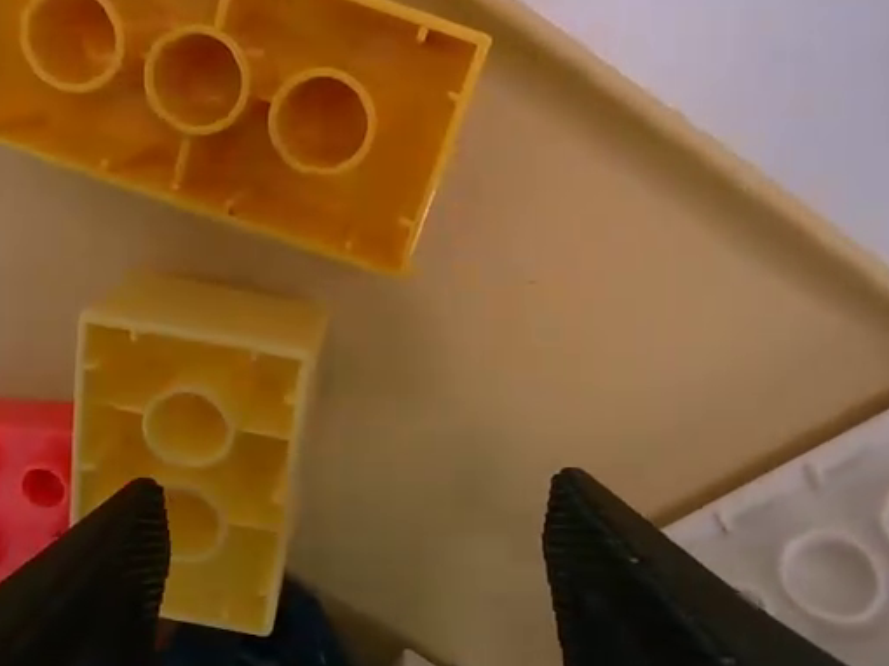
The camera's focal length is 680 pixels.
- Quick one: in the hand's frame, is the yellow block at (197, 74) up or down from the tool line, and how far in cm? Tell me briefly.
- 5.6cm up in the wrist view.
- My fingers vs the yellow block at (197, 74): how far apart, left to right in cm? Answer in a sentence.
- It's 2.0cm left.
